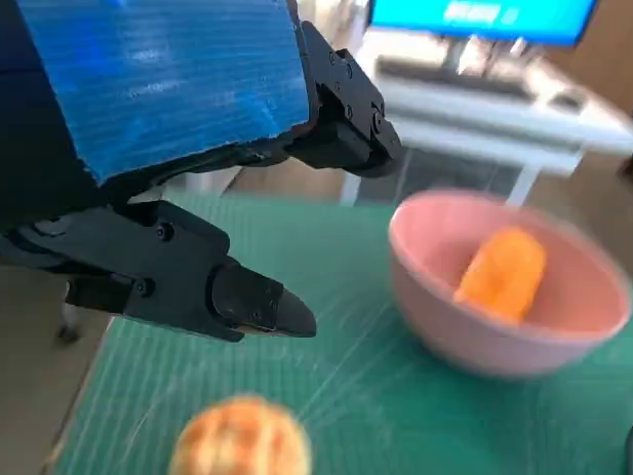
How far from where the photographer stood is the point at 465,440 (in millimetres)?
292

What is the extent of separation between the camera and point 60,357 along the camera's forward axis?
1.135 meters

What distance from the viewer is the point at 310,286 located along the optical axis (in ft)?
1.339

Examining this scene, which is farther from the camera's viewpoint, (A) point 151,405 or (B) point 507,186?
(B) point 507,186

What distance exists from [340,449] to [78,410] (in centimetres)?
17.6

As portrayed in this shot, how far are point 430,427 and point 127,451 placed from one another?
0.685 ft

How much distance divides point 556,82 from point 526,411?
1.260 m

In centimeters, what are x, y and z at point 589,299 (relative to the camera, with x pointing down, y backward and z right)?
(5.1, -32.8, 22.6)

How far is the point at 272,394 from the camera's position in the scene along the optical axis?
0.977 feet

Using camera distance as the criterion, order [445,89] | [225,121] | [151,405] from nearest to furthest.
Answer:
[225,121], [151,405], [445,89]

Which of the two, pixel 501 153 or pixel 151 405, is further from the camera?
pixel 501 153

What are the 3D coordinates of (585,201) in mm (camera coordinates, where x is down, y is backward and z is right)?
(-211, -2343, 1585)

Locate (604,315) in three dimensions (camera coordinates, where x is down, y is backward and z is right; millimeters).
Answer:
(60, -305, 222)

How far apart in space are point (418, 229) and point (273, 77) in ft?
1.111

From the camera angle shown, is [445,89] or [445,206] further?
[445,89]

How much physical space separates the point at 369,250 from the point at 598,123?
836 millimetres

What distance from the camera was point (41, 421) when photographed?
98.7cm

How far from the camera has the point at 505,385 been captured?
0.340 m

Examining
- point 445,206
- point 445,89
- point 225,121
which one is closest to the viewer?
point 225,121

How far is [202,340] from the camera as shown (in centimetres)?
32.6

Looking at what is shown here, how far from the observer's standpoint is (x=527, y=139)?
3.349ft

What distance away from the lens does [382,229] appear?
52.2 centimetres

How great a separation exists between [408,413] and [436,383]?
43mm
